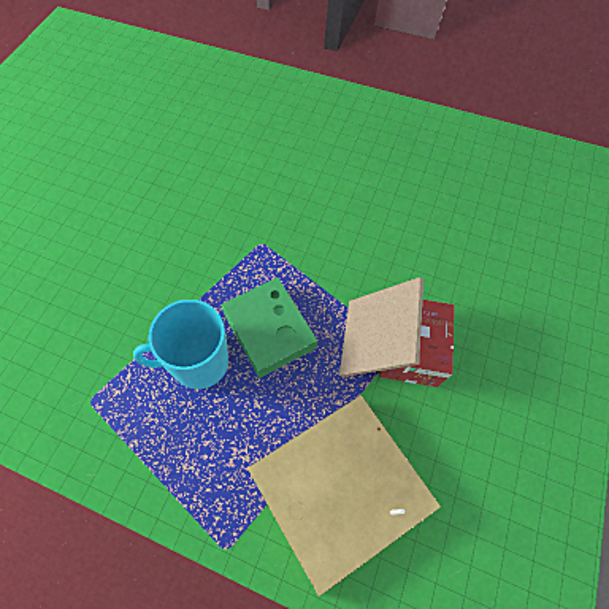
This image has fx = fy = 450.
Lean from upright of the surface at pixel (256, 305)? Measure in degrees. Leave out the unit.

90

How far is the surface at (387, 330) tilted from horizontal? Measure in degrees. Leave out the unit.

52

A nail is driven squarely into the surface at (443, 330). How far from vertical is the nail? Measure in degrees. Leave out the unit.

0

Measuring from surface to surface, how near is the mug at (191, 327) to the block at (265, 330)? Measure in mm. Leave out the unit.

18

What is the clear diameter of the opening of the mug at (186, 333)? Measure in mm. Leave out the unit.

83

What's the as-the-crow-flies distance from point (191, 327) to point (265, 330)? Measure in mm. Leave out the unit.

102

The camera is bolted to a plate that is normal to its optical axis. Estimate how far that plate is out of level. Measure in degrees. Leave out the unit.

26

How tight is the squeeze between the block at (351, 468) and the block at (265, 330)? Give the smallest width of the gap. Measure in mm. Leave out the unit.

89

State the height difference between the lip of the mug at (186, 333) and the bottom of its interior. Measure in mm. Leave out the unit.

99

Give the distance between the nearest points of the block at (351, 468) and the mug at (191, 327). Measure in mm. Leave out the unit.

117

